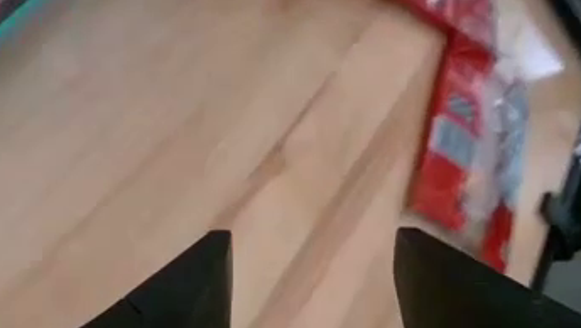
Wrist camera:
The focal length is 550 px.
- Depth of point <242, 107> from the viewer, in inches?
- 11.3 inches
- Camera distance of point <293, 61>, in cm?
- 31.7 centimeters
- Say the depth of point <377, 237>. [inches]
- 13.0 inches
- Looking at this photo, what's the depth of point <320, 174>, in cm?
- 31.1 centimeters
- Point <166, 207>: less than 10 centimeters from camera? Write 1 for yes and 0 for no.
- 0
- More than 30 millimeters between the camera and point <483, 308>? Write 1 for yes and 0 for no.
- 1
